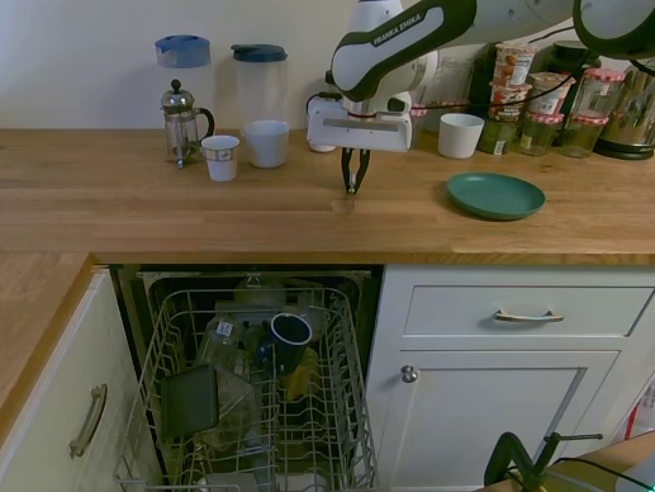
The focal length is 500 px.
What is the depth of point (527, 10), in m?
0.582
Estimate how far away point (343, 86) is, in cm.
77.7
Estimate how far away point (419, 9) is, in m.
0.644
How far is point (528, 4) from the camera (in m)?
0.575
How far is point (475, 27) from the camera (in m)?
0.617
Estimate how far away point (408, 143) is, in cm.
95.1
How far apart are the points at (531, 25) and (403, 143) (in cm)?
36.0
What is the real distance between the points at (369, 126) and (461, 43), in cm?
30.5
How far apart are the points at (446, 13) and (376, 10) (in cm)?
22.3
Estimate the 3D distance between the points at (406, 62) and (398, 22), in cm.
5.2
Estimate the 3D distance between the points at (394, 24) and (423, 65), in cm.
12.8
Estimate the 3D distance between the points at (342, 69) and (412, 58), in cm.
11.5
